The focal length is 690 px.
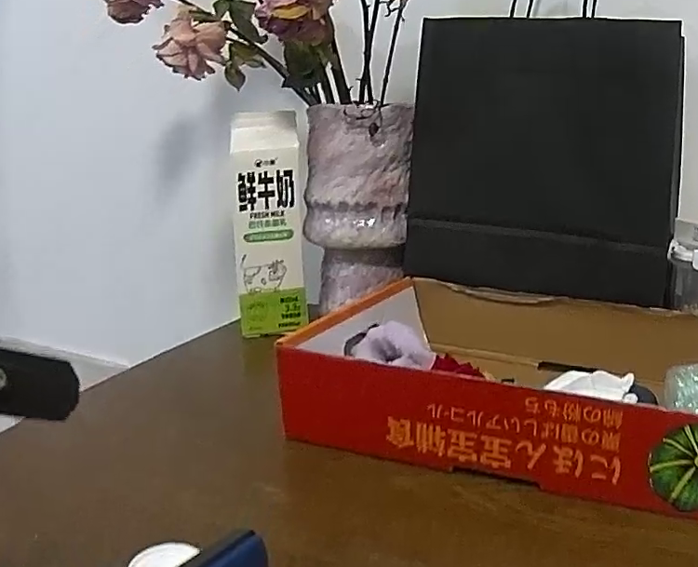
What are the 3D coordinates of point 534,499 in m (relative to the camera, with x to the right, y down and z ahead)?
(0.109, 0.129, 0.389)

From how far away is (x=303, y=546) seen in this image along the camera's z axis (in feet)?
1.170

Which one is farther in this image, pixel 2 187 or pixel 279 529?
pixel 2 187

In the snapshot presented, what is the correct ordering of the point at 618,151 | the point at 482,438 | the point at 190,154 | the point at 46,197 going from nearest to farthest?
the point at 482,438
the point at 618,151
the point at 190,154
the point at 46,197

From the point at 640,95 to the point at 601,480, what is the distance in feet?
1.081

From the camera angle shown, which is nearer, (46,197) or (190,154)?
(190,154)

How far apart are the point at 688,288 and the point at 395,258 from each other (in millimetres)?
293

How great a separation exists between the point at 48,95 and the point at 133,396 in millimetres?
741

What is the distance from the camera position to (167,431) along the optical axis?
0.509m

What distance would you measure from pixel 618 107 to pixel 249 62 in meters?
0.361

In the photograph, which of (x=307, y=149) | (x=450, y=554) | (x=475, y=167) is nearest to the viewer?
(x=450, y=554)

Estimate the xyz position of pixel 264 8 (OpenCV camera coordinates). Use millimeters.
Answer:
(-84, -249, 594)

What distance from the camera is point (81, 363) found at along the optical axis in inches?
45.70

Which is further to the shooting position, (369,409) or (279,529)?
(369,409)

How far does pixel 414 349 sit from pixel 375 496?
11.8 cm

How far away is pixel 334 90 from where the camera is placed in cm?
68.3

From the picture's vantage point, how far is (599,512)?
36.9 cm

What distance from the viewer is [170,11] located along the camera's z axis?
92.0 cm

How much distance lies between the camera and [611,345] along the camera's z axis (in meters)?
0.572

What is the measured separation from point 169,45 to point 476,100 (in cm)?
29.5

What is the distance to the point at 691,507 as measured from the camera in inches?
13.76

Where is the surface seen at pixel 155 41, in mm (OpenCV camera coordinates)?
(-291, -354, 944)

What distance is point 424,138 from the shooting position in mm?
646
